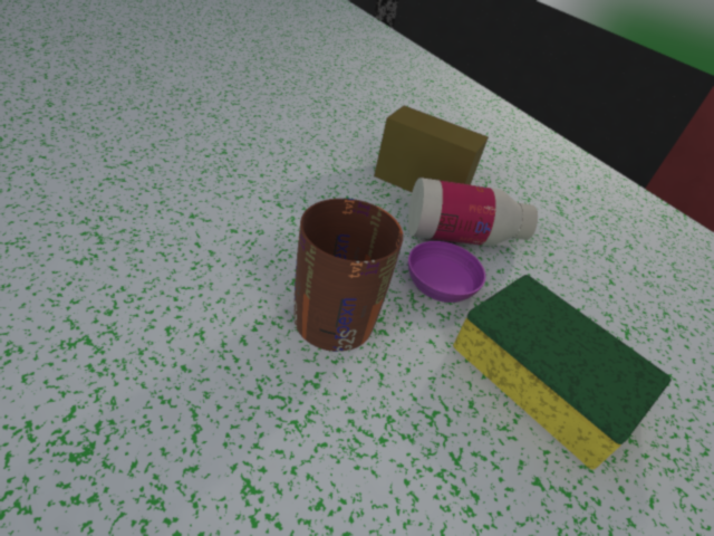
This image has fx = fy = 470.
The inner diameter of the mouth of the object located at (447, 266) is 2.2 in.
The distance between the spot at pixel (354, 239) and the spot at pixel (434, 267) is 3.6 in.
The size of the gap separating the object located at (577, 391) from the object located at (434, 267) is 0.7 in.
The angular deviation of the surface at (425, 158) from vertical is 0 deg.
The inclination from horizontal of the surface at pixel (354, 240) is 89 deg.
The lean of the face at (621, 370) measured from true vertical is 90 deg.
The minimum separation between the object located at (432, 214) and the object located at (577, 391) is 2.3 in.
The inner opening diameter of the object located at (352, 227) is 2.2 in.
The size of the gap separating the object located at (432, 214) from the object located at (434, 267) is 0.3 in.
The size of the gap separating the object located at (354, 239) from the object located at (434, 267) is 1.6 in.
